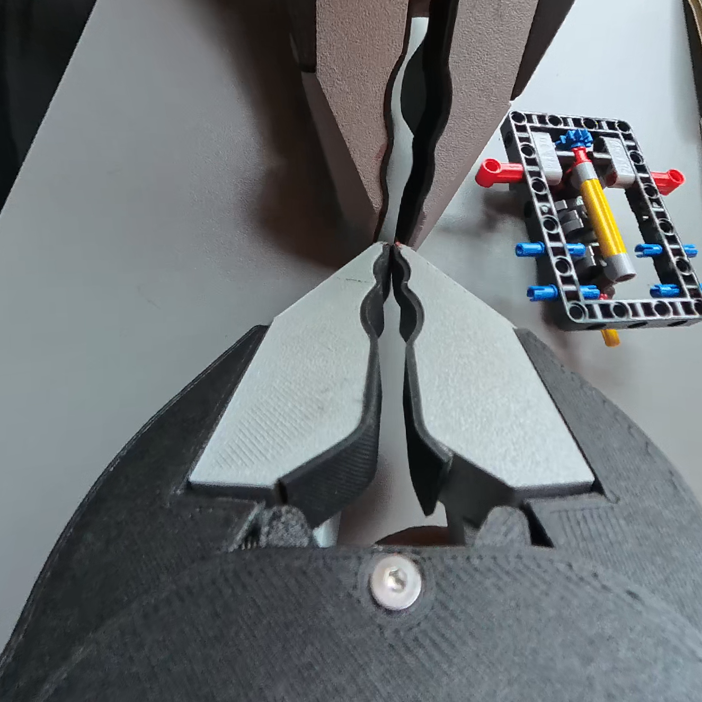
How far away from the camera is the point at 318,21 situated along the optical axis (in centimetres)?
9.8

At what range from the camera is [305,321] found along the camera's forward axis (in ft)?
0.327

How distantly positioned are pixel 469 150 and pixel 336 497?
0.107m

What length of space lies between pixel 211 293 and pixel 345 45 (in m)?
0.087

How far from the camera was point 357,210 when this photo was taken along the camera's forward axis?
13.5 centimetres

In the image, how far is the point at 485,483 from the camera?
0.221 feet

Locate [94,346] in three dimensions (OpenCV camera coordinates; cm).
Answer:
(-7.8, -0.3, 14.1)

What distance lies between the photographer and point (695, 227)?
0.182 metres

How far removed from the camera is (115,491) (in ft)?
0.232

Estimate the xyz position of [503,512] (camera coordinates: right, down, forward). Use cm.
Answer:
(2.2, 2.2, 6.2)

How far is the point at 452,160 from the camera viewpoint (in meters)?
0.125

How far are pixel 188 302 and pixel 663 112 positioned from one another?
0.789ft

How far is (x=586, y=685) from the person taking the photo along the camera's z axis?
46mm

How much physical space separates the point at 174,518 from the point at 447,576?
0.038 metres

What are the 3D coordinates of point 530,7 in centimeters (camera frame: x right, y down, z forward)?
(5.0, -9.7, 10.3)

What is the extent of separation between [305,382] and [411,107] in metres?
0.124

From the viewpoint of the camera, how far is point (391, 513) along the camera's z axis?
14.6 cm
